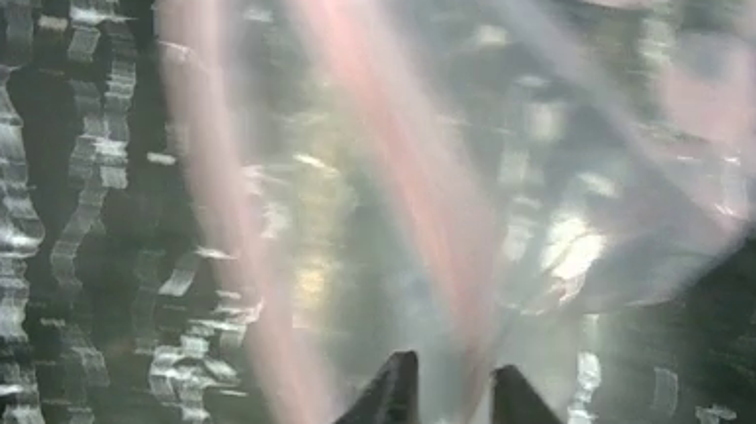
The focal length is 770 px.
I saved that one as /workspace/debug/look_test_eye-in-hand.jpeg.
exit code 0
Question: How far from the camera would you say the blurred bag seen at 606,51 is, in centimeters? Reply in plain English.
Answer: I'd say 36.4 centimetres.

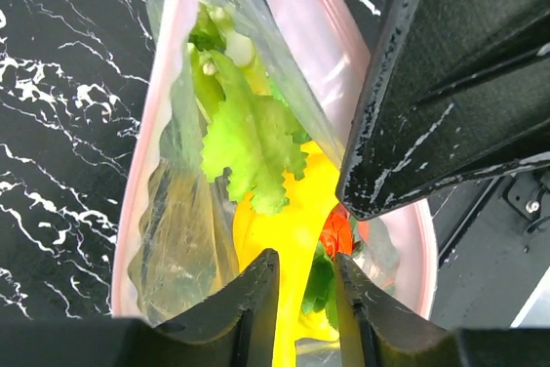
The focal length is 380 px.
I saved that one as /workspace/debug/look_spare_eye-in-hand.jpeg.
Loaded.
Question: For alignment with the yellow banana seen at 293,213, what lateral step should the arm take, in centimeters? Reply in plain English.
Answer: Probably 0.8 centimetres left.

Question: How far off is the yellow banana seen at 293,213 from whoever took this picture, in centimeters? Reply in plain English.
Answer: 17.6 centimetres from the camera.

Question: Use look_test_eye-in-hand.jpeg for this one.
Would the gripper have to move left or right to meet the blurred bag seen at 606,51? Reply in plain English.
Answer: It's right for the blurred bag seen at 606,51.

